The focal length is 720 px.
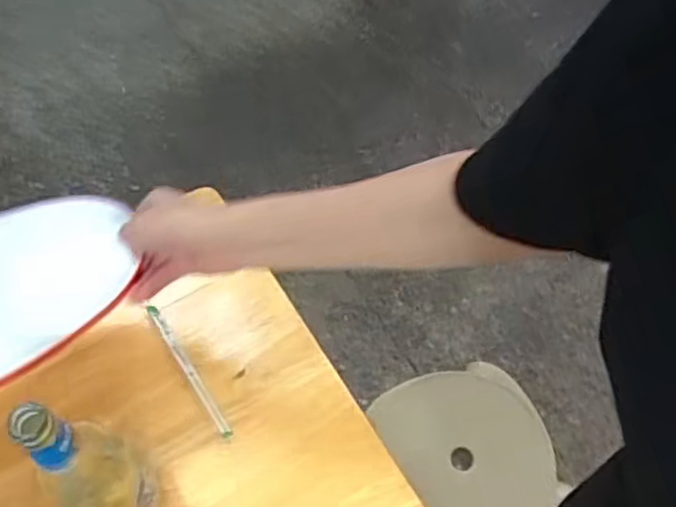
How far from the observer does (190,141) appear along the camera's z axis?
6.526 ft

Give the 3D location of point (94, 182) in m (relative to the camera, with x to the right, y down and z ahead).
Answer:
(-0.649, -0.189, 1.870)

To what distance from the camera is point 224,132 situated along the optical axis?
1978 mm

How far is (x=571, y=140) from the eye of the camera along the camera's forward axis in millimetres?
449

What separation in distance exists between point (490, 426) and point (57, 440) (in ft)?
2.38

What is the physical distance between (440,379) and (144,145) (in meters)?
1.21

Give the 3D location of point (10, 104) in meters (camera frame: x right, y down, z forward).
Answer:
(-0.927, -0.420, 1.955)

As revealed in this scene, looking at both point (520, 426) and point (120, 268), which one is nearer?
point (120, 268)

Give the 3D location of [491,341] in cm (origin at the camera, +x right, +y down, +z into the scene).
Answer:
(32.4, 18.7, 159.4)

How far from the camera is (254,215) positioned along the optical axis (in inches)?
22.32

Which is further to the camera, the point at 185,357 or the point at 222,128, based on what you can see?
the point at 222,128

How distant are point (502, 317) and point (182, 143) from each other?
98.0 centimetres

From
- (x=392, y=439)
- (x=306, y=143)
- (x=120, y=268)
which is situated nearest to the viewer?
(x=120, y=268)

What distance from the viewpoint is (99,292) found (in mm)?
727

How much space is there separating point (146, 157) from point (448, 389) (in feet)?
4.00

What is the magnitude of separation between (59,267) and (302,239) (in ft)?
0.95

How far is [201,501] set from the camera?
0.70 m

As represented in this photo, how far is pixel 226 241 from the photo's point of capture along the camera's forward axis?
57.7cm

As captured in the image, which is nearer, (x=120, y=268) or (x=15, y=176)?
(x=120, y=268)

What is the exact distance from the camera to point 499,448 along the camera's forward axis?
1048 millimetres

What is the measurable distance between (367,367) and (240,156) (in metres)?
0.77

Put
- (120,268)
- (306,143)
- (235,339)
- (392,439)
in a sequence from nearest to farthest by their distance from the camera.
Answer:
1. (120,268)
2. (235,339)
3. (392,439)
4. (306,143)

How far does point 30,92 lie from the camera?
6.378 ft
